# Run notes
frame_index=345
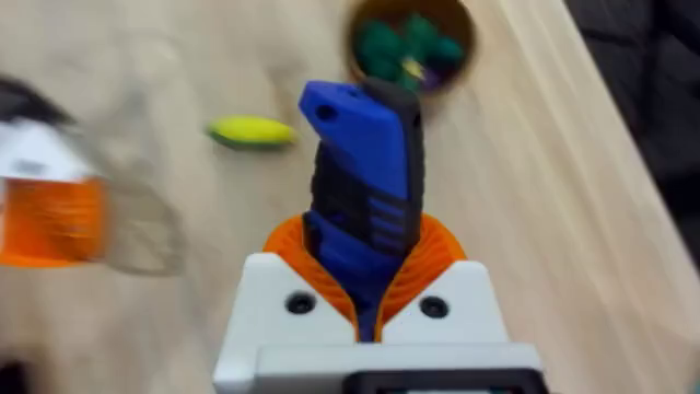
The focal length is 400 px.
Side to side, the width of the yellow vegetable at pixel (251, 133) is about 37 mm.
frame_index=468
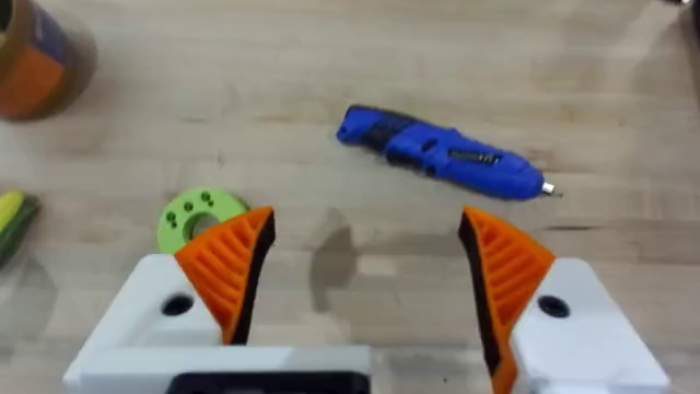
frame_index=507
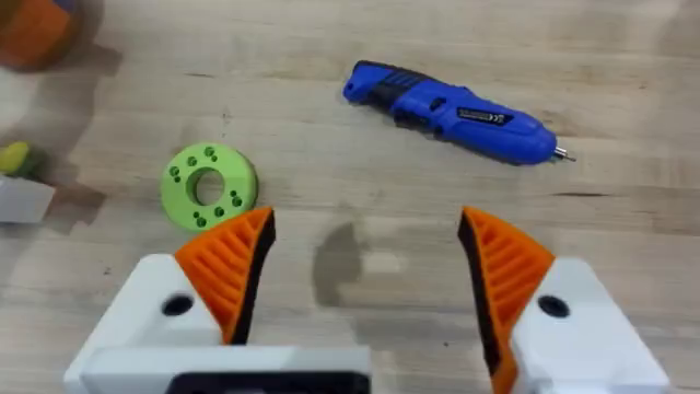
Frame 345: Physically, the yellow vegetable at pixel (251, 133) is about 96 mm in length.
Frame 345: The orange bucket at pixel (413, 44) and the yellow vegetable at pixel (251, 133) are 210 mm apart.
